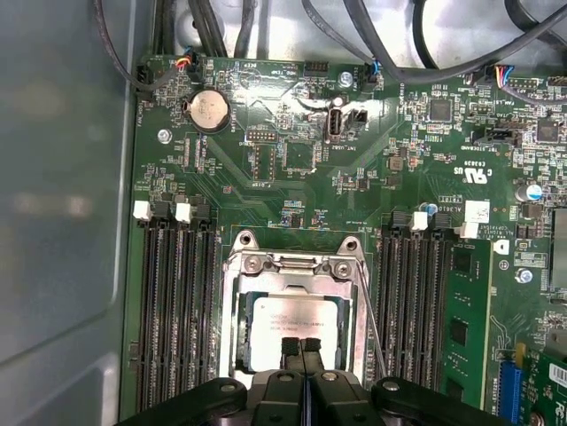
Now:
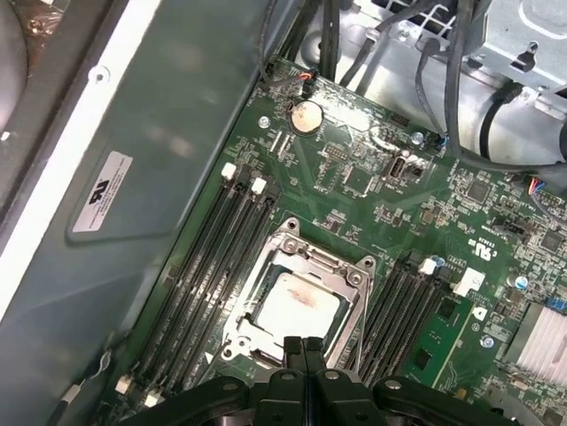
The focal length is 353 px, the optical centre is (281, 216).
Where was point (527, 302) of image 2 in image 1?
[550, 211]
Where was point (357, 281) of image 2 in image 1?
[346, 272]
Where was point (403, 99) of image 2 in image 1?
[314, 44]
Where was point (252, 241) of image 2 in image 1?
[207, 278]
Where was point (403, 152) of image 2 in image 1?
[335, 101]
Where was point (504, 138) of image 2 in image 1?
[445, 38]
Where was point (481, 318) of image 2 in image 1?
[506, 251]
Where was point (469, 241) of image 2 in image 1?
[455, 171]
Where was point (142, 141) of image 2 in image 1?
out of view
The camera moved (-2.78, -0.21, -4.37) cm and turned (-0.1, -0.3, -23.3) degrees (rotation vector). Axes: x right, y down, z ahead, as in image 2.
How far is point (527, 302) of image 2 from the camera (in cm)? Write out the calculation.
Match in image 1: (550, 211)
Lens distortion: small
Without the rotation = (550, 211) rotated by (0.1, 0.3, 23.3) degrees = (533, 318)
Parallax in y = 318 - 302 = 16 px
Pixels from centre = 318 - 216 = 102 px
Depth = (focal length · move down - pixels from centre · move ahead) / parallax = (353 · (-0.21) - 102 · (-4.37)) / 16 = (-74.13 - (-445.74)) / 16 = 371.61 / 16 = 23.2 cm
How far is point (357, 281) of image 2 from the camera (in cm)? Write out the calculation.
Match in image 1: (346, 272)
Lens distortion: small
Without the rotation = (346, 272) rotated by (0.1, 0.3, 23.3) degrees = (320, 293)
Parallax in x = 320 - 357 = -37 px
Pixels from centre = 320 - 281 = 39 px
Depth = (focal length · move right - pixels from centre · move ahead) / parallax = (353 · (-2.78) - 39 · (-4.37)) / (-37) = (-981.34 - (-170.43)) / (-37) = -810.91 / (-37) = 21.9 cm
